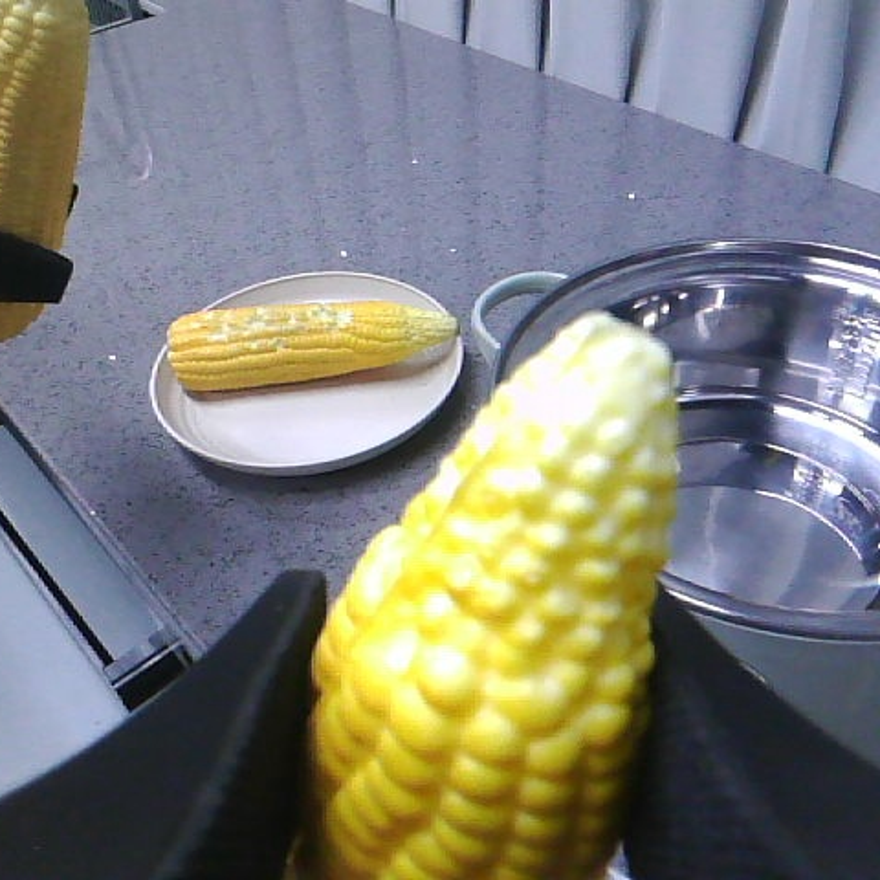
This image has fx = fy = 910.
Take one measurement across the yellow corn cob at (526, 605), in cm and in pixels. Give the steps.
Real span ≈ 3.2 cm
Edges: (349, 582), (647, 621)
Span in pixels = √((647 - 349)² + (621 - 582)²) = 301 px
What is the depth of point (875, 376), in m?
0.438
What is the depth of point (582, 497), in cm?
8.6
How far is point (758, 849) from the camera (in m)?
0.065
